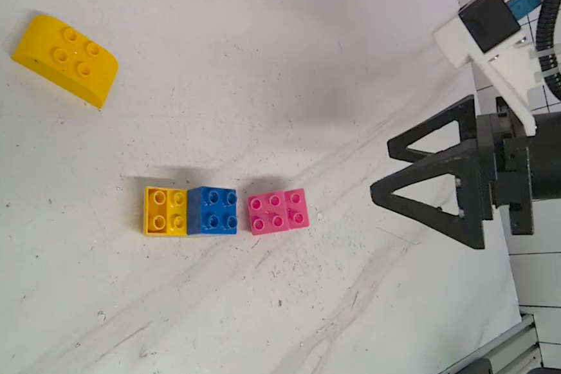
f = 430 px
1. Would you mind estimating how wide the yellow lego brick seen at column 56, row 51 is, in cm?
The yellow lego brick seen at column 56, row 51: about 3.5 centimetres.
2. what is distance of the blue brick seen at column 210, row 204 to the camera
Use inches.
It's about 12.2 inches away.
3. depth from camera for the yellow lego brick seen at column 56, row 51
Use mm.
Approximately 278 millimetres.
